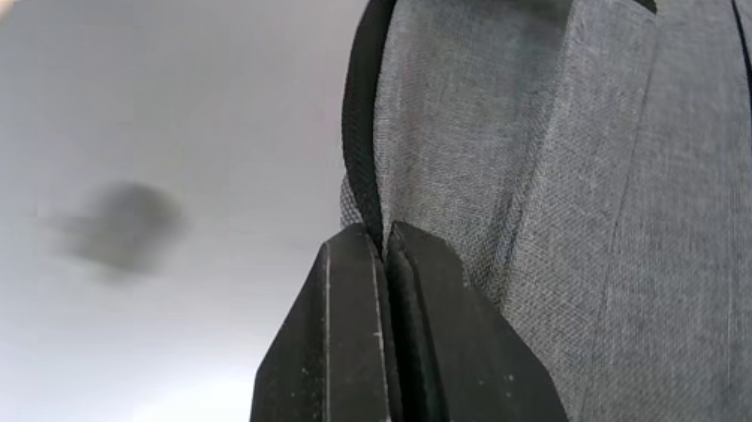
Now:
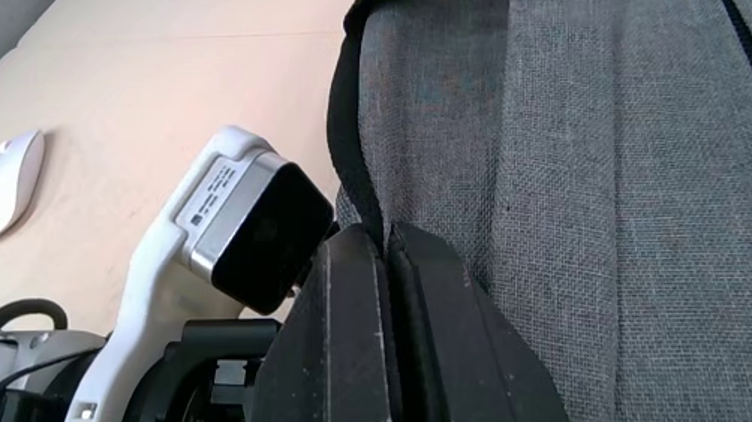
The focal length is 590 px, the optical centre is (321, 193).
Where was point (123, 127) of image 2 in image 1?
out of view
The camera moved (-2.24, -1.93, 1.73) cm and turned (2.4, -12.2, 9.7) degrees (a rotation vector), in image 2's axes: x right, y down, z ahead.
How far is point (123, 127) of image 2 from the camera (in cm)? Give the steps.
Match in image 1: out of view, so can't triangulate
Estimated depth ~ 43.8 cm
